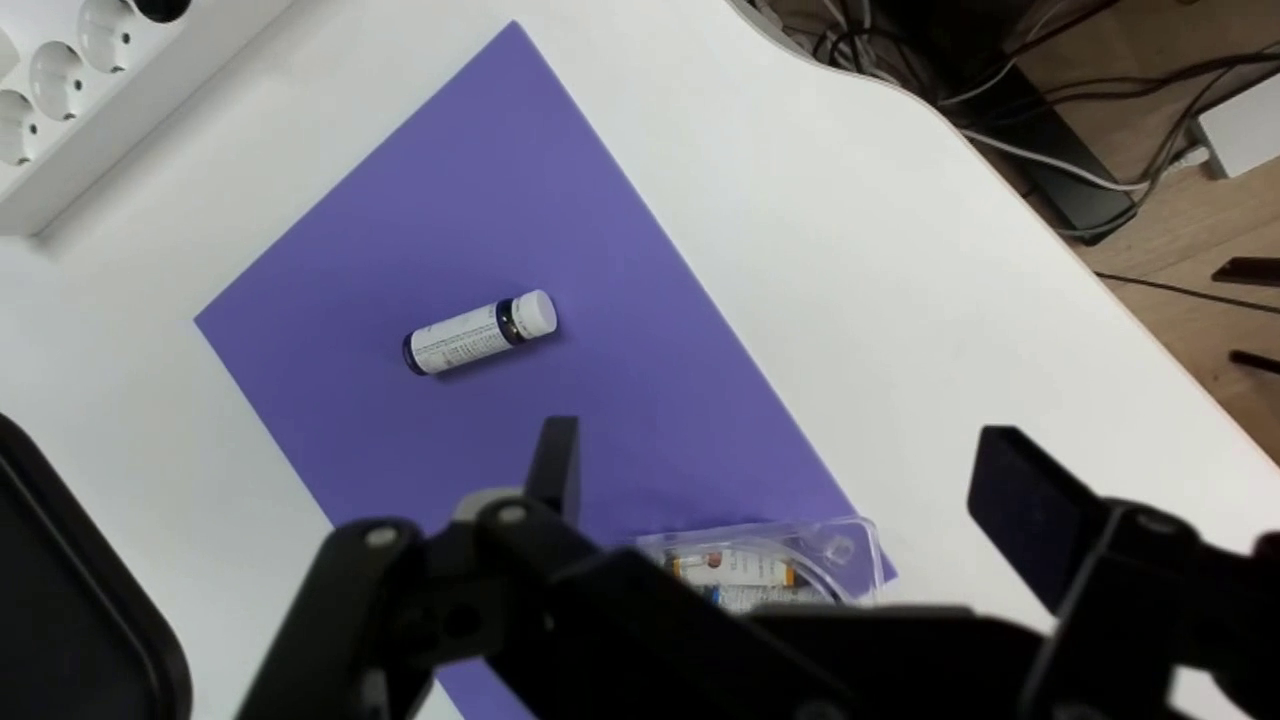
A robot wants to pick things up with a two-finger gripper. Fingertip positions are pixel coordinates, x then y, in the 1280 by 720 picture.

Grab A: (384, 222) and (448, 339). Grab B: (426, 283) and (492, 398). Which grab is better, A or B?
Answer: B

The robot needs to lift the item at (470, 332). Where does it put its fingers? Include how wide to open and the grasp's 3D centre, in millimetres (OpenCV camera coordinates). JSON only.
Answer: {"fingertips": [[472, 289], [502, 372]], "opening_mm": 45, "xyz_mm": [-81, -17, 381]}

